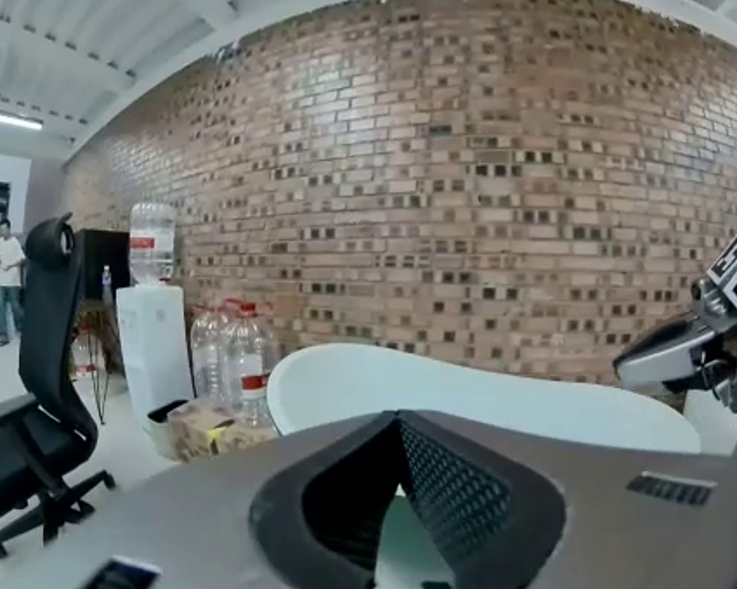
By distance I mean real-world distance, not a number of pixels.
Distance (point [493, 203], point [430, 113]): 47.6 cm
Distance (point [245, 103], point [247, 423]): 167.0 cm
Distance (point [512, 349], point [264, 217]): 128.8 cm
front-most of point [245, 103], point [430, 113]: Point [430, 113]
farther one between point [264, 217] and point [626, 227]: Point [264, 217]
